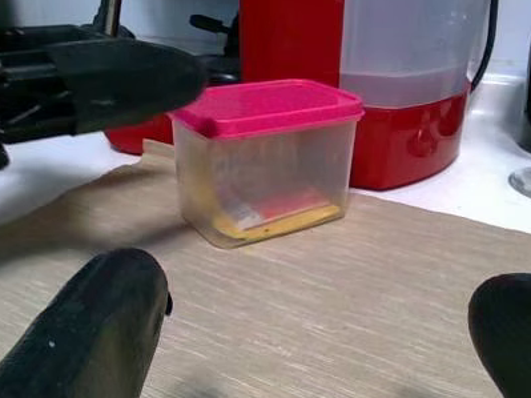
The container at (261, 148) measures 3.5 inches across.
